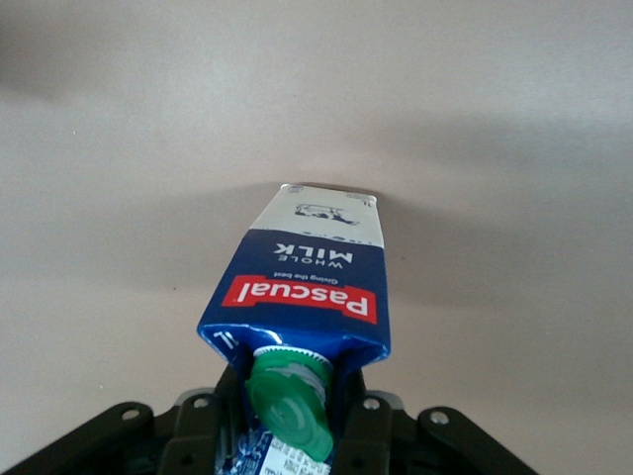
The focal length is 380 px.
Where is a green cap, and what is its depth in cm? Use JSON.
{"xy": [289, 406], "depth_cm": 12.4}
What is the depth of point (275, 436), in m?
0.13
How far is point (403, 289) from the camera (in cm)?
35.5
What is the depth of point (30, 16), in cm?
30.5
